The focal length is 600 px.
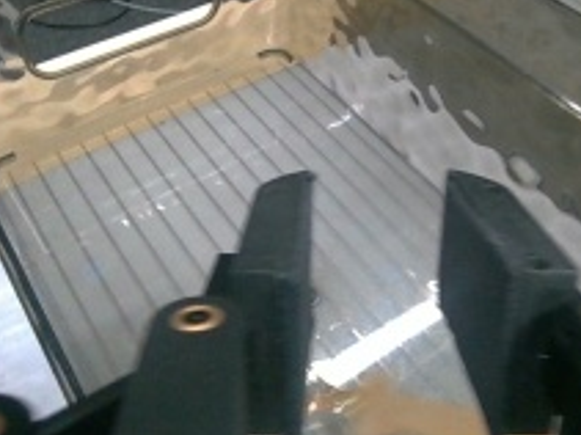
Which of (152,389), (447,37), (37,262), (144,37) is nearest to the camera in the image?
(152,389)

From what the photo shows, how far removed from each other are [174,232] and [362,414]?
0.097m

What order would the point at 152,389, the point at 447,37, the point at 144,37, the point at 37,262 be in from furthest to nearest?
1. the point at 144,37
2. the point at 37,262
3. the point at 447,37
4. the point at 152,389

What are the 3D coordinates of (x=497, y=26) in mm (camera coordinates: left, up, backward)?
(-81, 75, -225)

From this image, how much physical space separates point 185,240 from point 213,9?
107 mm

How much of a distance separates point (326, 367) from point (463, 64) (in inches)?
4.42

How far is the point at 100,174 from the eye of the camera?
250 millimetres

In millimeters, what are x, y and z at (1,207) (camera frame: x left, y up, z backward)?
(112, 4, -238)

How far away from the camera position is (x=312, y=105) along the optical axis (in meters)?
0.274

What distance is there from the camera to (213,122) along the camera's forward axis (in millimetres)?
267

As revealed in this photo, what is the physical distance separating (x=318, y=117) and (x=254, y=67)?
0.045 meters

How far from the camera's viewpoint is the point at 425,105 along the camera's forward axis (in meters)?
0.229

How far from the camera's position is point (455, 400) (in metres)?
0.193

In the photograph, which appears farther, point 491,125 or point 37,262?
point 37,262

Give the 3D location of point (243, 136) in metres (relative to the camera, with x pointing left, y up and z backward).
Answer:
(0.020, 0.036, -0.263)

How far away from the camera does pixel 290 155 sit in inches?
10.09

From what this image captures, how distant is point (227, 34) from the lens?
10.84 inches

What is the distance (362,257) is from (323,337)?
0.117 ft

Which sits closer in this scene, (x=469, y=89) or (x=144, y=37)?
(x=469, y=89)

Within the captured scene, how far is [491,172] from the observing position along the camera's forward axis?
0.214 m

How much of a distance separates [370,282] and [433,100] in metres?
0.073

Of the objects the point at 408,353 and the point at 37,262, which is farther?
the point at 37,262

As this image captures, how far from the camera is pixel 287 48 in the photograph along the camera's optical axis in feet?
0.963
